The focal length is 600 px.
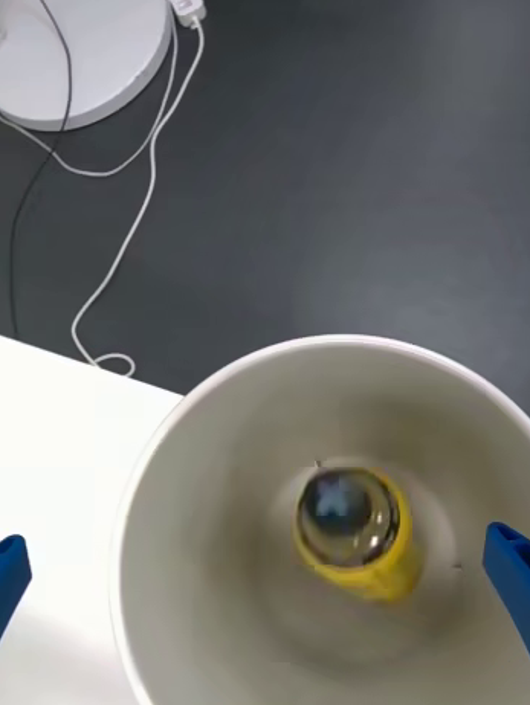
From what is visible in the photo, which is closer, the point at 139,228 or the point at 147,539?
the point at 147,539

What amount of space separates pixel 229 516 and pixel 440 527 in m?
0.155

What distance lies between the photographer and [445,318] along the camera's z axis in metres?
1.240

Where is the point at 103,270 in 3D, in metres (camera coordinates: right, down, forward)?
(-0.385, -0.194, 1.434)

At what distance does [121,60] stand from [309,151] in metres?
0.577

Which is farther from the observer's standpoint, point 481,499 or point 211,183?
point 211,183

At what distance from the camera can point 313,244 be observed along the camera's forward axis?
53.18 inches

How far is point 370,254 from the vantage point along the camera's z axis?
1.319 m

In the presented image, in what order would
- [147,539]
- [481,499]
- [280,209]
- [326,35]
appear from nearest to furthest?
[147,539], [481,499], [280,209], [326,35]

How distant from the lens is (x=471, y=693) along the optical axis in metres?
0.288

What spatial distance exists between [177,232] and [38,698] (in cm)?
110.6

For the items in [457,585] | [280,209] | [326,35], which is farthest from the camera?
[326,35]

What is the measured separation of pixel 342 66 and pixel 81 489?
4.352 feet

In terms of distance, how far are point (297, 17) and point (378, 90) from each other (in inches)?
13.04

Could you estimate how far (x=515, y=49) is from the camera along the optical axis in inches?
56.09

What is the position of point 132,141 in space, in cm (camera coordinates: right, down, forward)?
(-33.9, -54.0, 154.6)

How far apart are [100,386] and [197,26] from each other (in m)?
1.403

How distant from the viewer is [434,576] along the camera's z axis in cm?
43.1

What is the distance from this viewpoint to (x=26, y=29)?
5.563 ft

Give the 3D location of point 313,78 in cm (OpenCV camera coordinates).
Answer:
(12.1, -67.7, 150.5)

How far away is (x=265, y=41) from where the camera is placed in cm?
157.3

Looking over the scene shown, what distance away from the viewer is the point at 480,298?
4.068 feet

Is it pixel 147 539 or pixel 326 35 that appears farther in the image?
pixel 326 35
